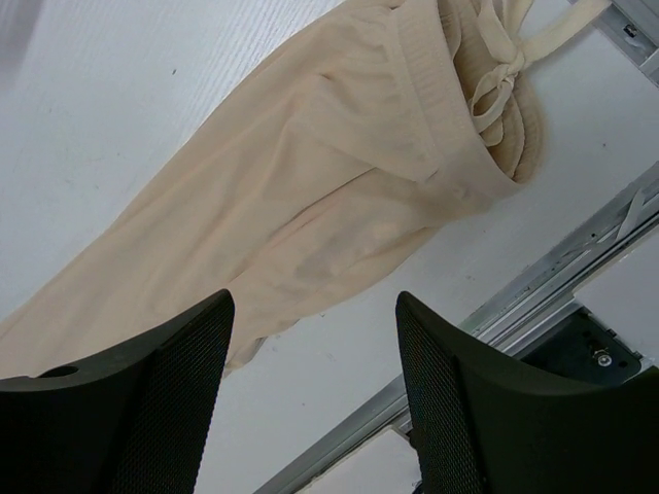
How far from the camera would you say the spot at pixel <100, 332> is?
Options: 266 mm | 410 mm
410 mm
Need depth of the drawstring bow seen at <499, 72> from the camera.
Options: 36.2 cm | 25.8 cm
25.8 cm
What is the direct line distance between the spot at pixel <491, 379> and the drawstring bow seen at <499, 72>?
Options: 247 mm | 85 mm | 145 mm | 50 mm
247 mm
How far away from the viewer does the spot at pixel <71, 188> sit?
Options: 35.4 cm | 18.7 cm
35.4 cm
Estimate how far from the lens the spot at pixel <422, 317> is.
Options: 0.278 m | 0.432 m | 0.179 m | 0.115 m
0.115 m
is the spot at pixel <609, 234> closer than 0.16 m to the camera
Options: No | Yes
No
